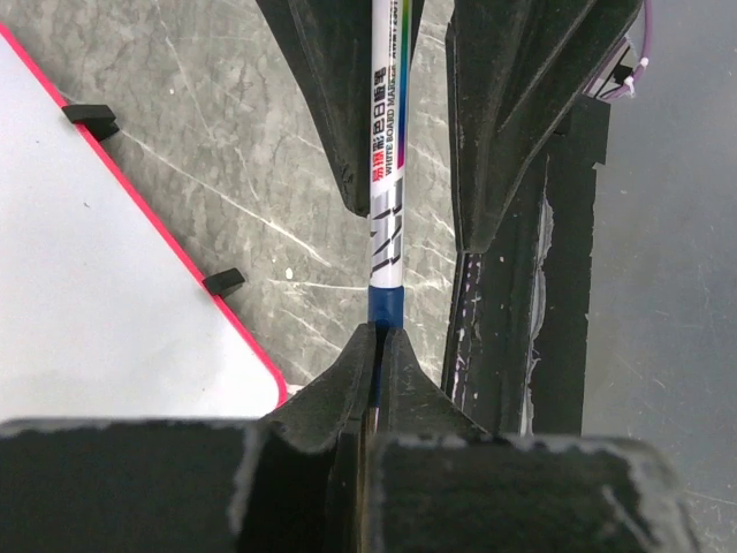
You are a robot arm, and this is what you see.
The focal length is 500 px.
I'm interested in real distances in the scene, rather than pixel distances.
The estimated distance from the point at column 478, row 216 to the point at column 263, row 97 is 33.6 cm.
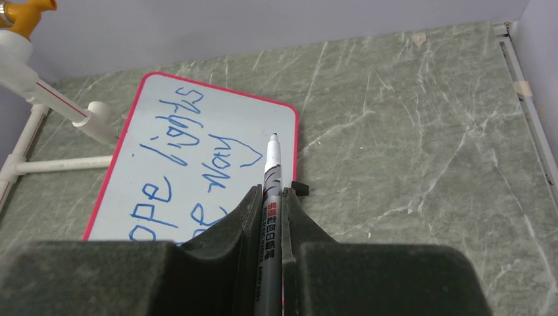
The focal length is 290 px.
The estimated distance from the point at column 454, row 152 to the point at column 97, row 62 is 86.8 cm.
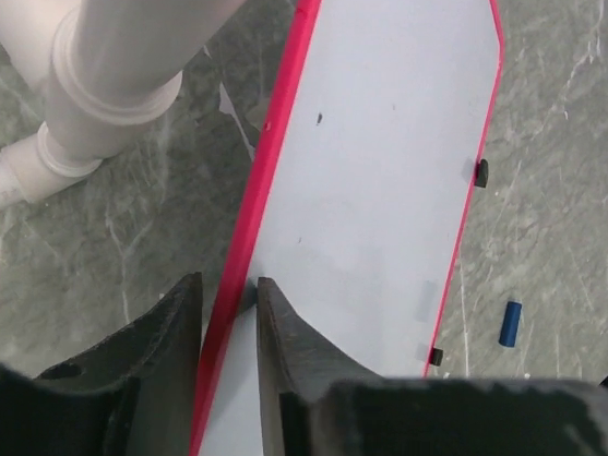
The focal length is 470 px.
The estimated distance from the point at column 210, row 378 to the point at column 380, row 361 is 14.7 cm.
